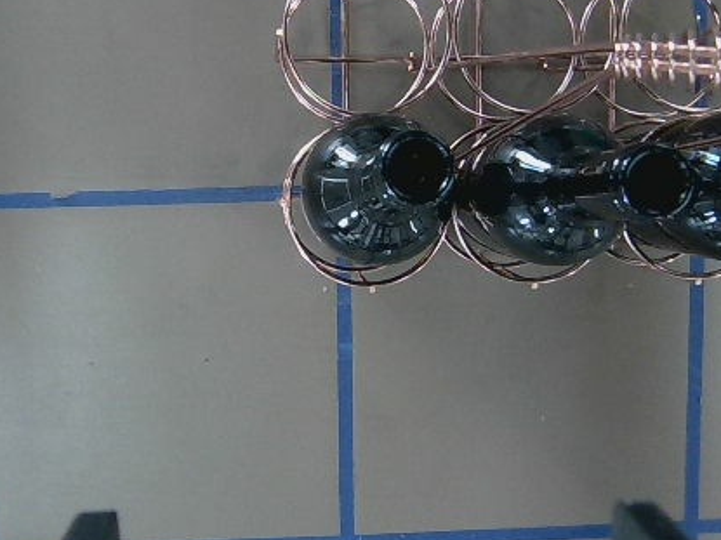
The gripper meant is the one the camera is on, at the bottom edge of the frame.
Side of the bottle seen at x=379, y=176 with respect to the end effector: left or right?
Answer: right
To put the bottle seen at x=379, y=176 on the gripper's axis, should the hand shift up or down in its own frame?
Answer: up
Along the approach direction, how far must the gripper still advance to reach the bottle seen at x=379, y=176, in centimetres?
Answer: approximately 12.3 centimetres
